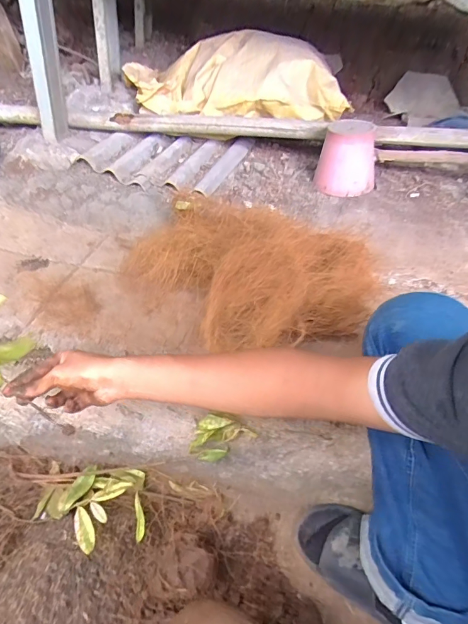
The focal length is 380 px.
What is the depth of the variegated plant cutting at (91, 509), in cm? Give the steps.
Edges: (32, 517), (145, 517)
Real size ~ 16.1 cm
Size in the image = 145 - 32 = 113 px
Depth = focal length * real size / size in the image = 380 * 16.1 / 113 = 54.1 cm
